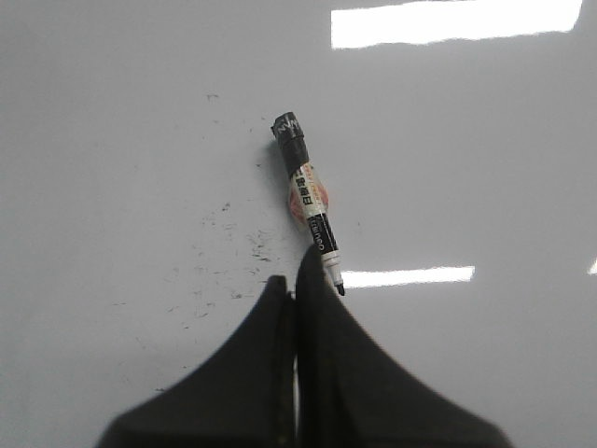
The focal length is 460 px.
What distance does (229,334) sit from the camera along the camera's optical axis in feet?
1.062

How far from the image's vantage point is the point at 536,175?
1.166ft

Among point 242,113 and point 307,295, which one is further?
point 242,113

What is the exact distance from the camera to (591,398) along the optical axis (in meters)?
0.320

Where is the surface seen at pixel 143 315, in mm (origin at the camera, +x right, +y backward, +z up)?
(-112, -329, -80)

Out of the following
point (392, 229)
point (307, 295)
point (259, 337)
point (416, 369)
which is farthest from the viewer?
point (392, 229)

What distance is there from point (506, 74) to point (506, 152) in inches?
2.64

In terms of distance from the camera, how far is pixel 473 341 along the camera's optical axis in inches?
12.86

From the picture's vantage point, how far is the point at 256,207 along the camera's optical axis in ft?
1.143

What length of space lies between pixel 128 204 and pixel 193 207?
0.161 feet

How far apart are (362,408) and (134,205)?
12.37 inches

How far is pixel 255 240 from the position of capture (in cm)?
34.3

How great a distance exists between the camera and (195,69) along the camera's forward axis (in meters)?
0.373

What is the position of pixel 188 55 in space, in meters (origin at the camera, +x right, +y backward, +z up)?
(-0.090, -0.375, 0.121)

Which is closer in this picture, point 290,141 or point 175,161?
point 290,141

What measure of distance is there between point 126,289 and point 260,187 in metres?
0.123

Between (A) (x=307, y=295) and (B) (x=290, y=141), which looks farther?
(B) (x=290, y=141)

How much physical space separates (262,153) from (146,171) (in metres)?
0.090

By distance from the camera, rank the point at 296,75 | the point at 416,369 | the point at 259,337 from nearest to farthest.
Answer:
the point at 259,337 → the point at 416,369 → the point at 296,75

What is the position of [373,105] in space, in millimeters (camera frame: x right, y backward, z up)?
(60, -368, 79)

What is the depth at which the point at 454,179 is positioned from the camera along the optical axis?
0.354m

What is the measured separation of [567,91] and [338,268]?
0.785 feet

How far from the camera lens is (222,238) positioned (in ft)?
1.124
